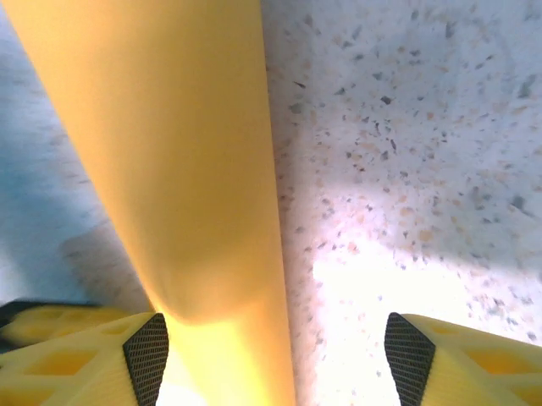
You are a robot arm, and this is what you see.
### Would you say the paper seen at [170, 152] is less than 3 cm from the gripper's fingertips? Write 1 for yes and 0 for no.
0

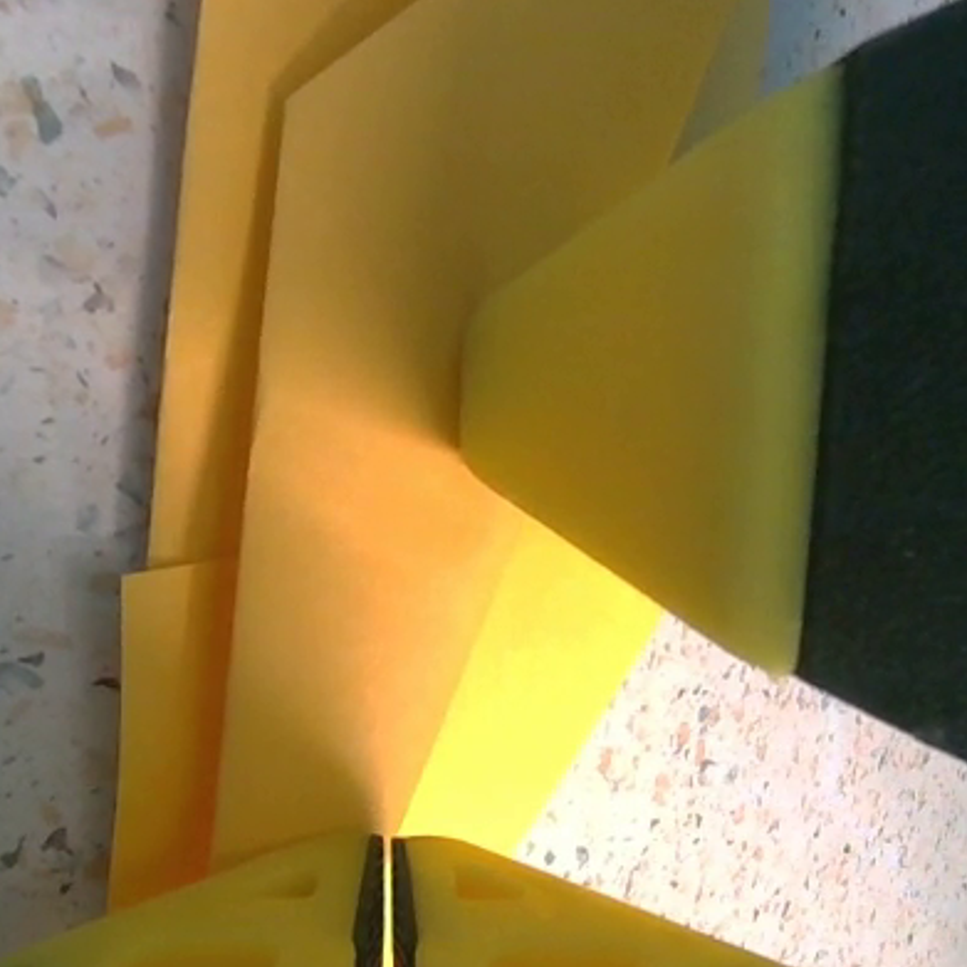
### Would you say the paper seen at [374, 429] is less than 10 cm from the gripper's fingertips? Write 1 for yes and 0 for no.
1

